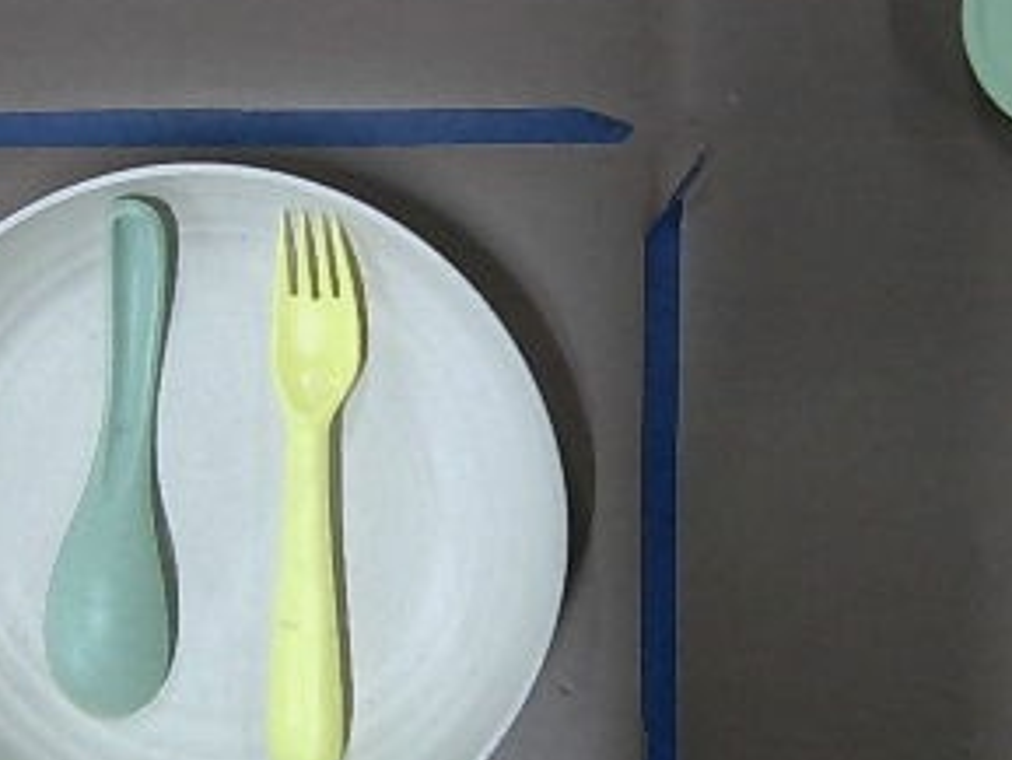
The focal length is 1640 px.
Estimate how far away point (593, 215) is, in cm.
46.2
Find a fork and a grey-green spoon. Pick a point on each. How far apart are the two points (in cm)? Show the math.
Fork: pixel (313, 285), depth: about 45.6 cm
Grey-green spoon: pixel (110, 600), depth: about 47.0 cm
Offset across the image: about 10.8 cm
Depth offset = 47.0 - 45.6 = 1.4 cm
Distance = sqrt(offset across the image^2 + depth offset^2) = sqrt(10.8^2 + 1.4^2) = 10.9 cm
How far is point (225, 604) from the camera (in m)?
0.480
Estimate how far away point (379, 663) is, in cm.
47.7
